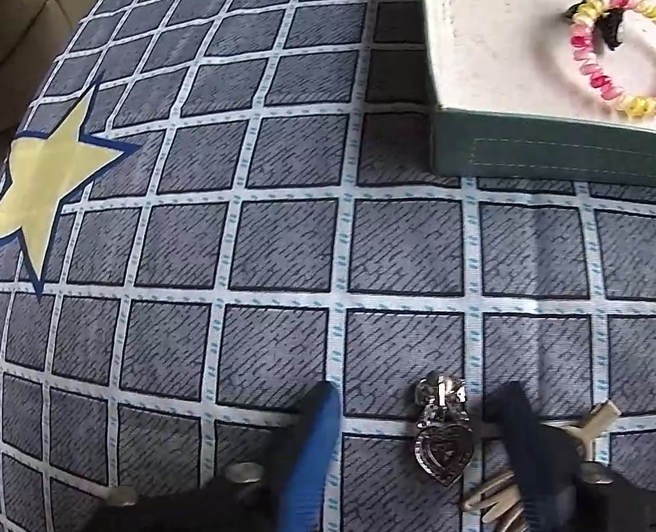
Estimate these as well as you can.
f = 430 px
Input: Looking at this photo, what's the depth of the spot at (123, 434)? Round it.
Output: 5 in
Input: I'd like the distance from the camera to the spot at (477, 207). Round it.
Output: 5 in
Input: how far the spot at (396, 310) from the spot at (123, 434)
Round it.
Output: 4 in
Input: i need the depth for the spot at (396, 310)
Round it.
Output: 5 in
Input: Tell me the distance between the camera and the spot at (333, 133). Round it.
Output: 6 in
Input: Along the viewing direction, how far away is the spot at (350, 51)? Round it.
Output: 7 in
